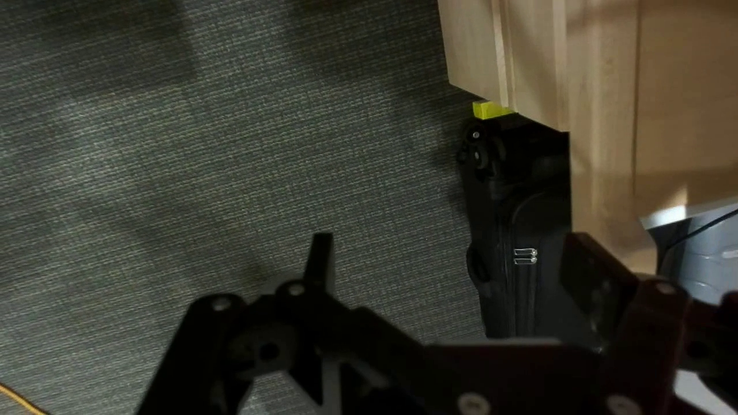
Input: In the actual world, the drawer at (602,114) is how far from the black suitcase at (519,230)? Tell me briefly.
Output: distance from the drawer at (602,114) to the black suitcase at (519,230) is roughly 59.2 cm
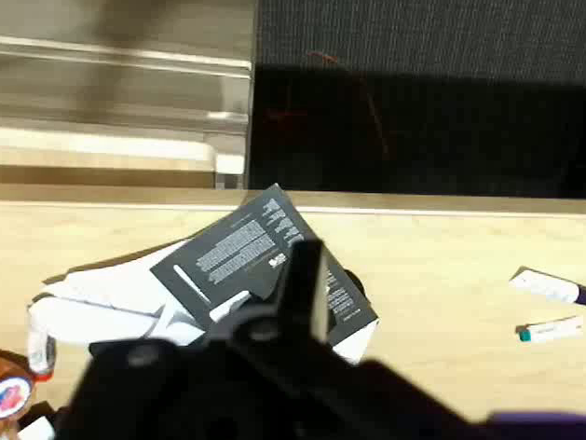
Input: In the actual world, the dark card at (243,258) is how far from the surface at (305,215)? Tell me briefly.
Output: distance from the dark card at (243,258) to the surface at (305,215) is roughly 6.2 cm
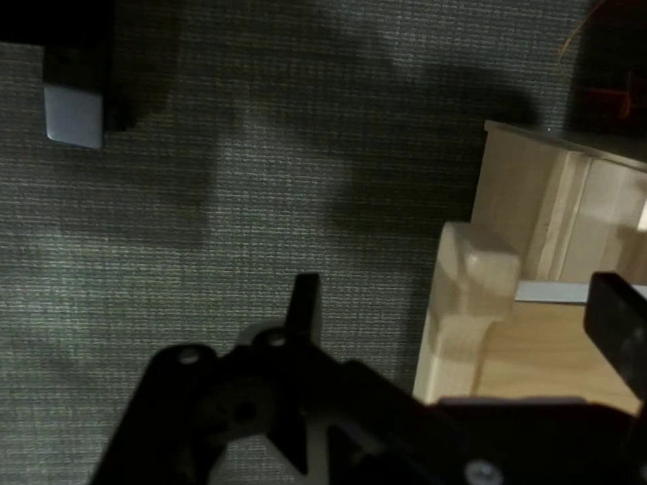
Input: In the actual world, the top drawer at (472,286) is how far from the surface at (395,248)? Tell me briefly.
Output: distance from the top drawer at (472,286) to the surface at (395,248) is roughly 76.6 cm
